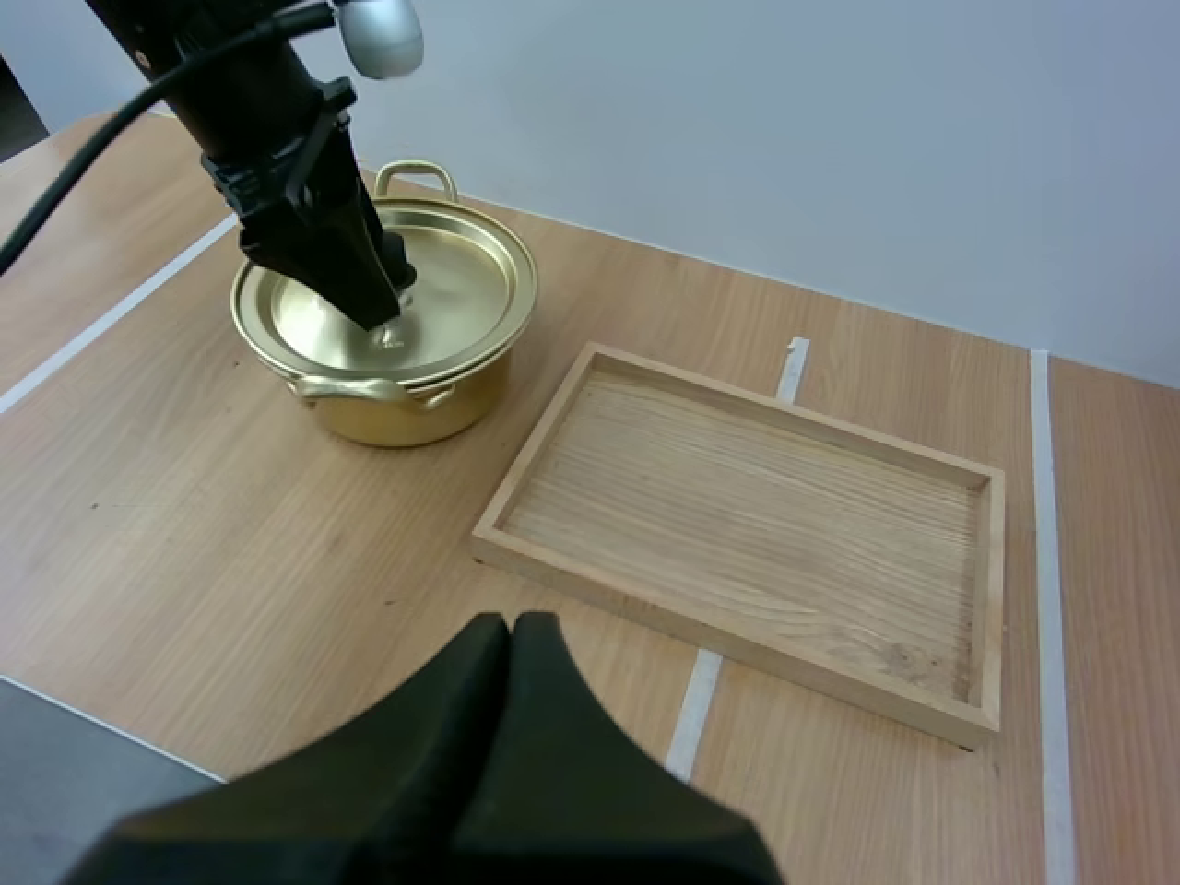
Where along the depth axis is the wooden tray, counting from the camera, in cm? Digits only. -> 39
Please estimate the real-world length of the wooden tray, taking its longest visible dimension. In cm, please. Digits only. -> 26
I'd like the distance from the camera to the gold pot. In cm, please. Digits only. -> 36
